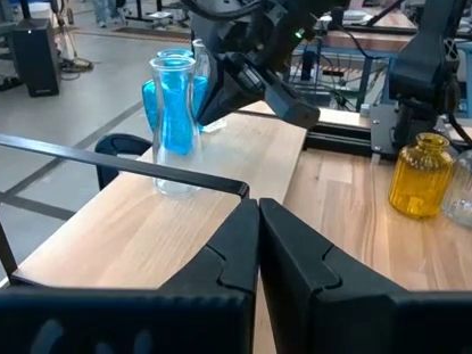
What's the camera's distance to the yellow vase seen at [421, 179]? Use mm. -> About 436 mm.
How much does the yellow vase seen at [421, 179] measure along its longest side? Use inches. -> About 4.1 in.
